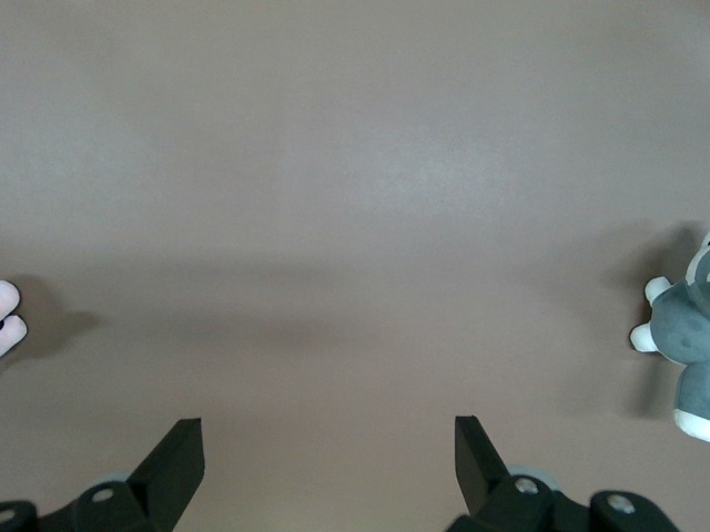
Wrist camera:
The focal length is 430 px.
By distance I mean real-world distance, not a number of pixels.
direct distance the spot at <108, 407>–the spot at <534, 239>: 68 centimetres.
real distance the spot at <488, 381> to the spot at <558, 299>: 16 centimetres.
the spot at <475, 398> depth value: 64 centimetres.
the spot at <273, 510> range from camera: 67 centimetres.
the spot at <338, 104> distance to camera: 59 centimetres.
